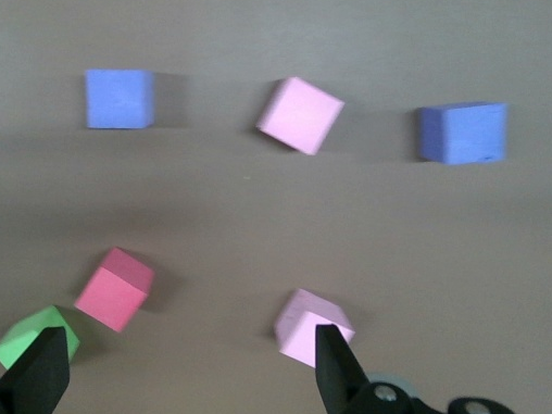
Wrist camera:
Work out how much the end effector should move sideways and vertically to point at the pink block at (x=300, y=115).
About 9.6 cm to the right and 9.0 cm up.
Work out how much the end effector should move sideways and vertically to point at the green block at (x=23, y=333).
About 21.9 cm to the left and 16.3 cm down.
Should you shift left or right to be lined up with the pink cube at (x=116, y=289)?
Left, as far as I can tell.
Distance the end effector must still advance to draw level with the pink block at (x=300, y=115)?
Around 27.8 cm forward.
